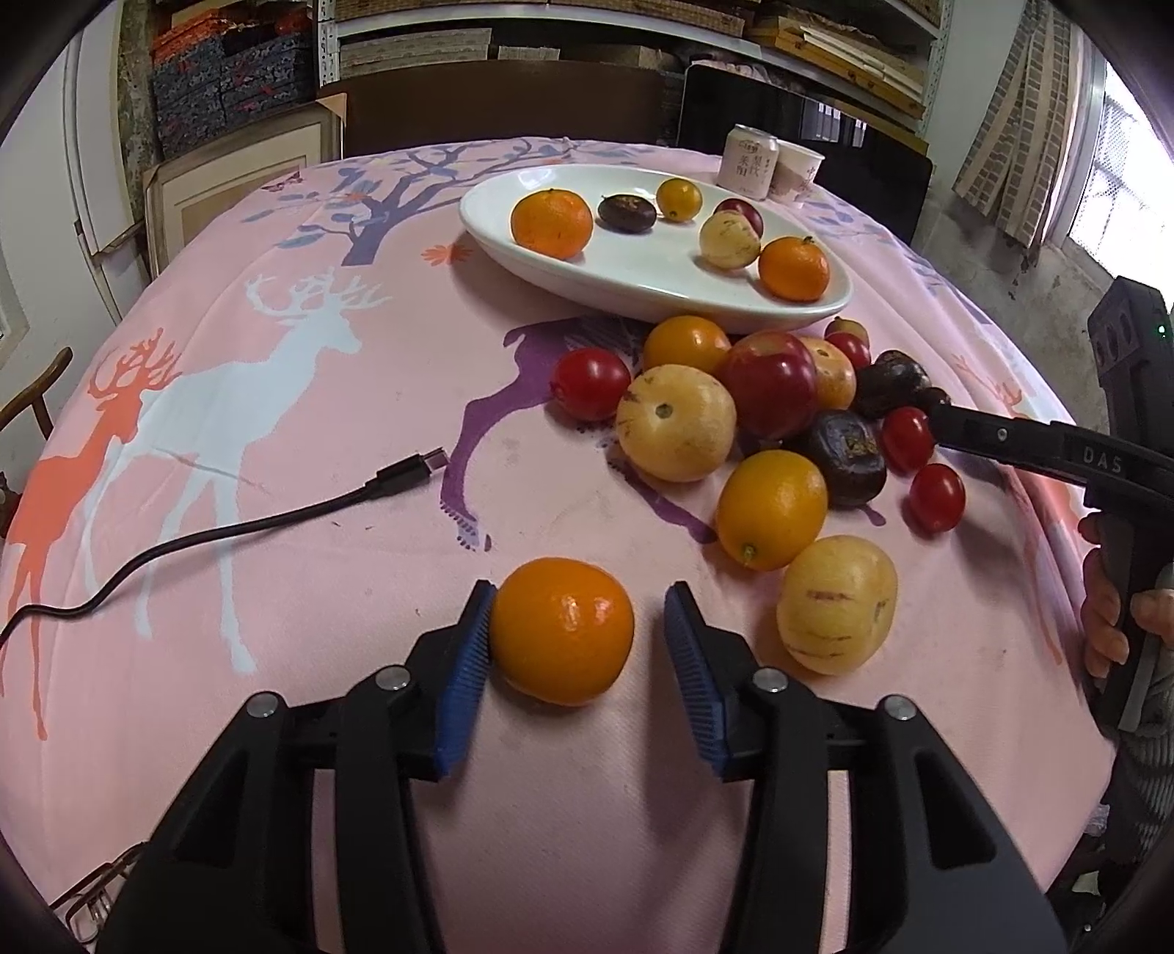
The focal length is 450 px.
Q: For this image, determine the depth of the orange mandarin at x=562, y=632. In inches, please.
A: 3.9 in
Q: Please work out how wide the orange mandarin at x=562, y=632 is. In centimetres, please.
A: 3.5 cm
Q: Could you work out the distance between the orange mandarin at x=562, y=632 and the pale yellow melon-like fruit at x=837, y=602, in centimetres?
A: 7.0 cm
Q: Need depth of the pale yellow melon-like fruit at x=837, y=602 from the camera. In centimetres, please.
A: 10.0 cm
